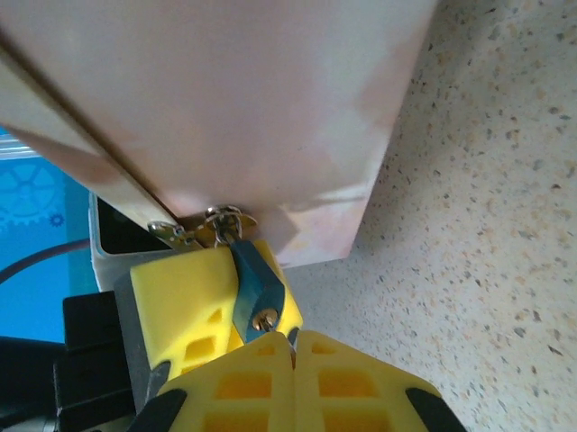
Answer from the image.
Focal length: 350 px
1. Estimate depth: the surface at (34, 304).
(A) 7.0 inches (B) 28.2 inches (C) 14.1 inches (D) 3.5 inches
B
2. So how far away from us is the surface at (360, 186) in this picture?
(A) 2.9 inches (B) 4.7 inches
B
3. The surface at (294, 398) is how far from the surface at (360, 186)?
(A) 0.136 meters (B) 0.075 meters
B
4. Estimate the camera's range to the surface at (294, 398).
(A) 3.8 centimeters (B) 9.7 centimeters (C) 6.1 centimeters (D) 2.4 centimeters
C
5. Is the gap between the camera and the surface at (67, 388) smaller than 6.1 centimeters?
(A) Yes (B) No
B
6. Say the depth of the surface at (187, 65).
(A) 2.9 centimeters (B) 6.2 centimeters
B
